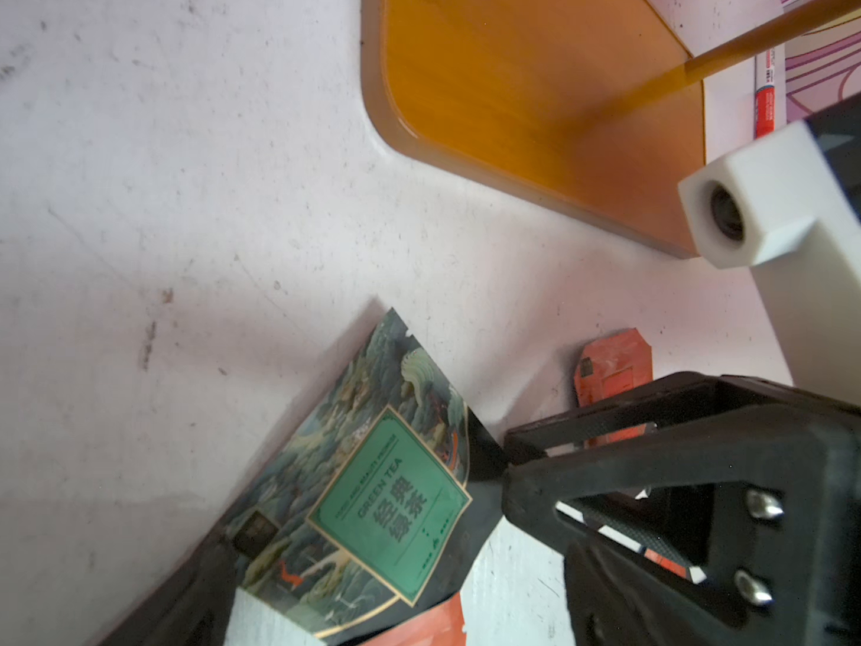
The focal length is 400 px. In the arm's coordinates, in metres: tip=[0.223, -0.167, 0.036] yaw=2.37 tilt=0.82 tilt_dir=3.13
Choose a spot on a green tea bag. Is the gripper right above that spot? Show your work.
Green tea bag: pixel (383, 497)
Going straight down, the gripper lands at: (351, 530)
Error right in the image ≈ 0.011 m
Error up in the image ≈ 0.006 m
Image right, in the arm's axes = (cos(yaw), sin(yaw)) = (cos(2.37), sin(2.37)) = (-0.717, 0.697)
Image up, in the arm's axes = (-sin(yaw), cos(yaw)) = (-0.697, -0.717)
Move = error right × image right + error up × image up = 0.011 × (-0.717, 0.697) + 0.006 × (-0.697, -0.717) = (-0.012, 0.003) m
Target = tip + move = (0.223, -0.167) + (-0.012, 0.003) = (0.211, -0.164) m
Distance to move = √((-0.012)² + 0.003²) = 0.012 m
Lined up (within 0.02 m)? 0.012 < 0.02, so yes
